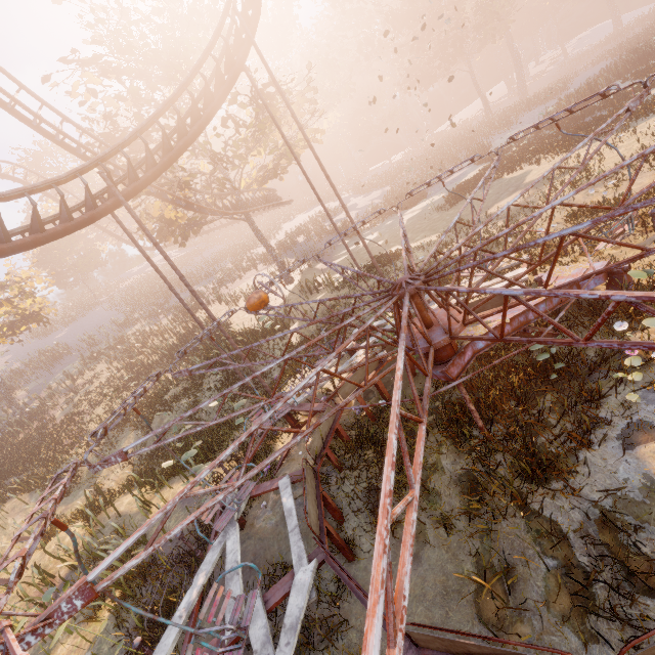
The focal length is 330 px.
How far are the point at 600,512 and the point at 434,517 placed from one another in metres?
2.19

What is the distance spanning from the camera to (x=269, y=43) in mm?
46375

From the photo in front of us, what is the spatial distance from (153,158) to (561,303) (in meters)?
13.2

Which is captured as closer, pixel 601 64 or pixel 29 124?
pixel 29 124

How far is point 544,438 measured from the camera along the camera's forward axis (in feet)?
17.2

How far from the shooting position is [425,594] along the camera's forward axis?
4.95 meters

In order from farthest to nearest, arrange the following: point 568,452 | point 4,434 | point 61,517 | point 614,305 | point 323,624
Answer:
1. point 4,434
2. point 61,517
3. point 323,624
4. point 568,452
5. point 614,305

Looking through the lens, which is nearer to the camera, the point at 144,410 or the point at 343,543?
the point at 343,543

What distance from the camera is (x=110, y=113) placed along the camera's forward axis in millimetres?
20875

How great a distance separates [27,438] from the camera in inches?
867

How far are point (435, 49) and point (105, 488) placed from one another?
62061 millimetres

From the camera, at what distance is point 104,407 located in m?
21.3

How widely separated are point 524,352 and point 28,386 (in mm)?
42692

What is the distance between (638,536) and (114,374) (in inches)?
1212

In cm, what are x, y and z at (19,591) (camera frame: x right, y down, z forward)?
(-989, 847, 1053)

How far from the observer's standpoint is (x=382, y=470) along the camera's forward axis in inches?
276

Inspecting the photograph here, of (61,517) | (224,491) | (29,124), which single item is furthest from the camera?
(29,124)

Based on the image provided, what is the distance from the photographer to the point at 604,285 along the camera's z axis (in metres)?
7.65

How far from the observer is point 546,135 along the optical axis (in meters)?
22.7

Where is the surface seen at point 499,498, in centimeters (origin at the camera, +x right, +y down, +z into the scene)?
(267, 265, 506)

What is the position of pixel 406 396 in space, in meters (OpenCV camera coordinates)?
(2.14, 1.86, 8.83)

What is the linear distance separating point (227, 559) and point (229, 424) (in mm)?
7993

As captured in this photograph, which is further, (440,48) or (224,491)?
(440,48)
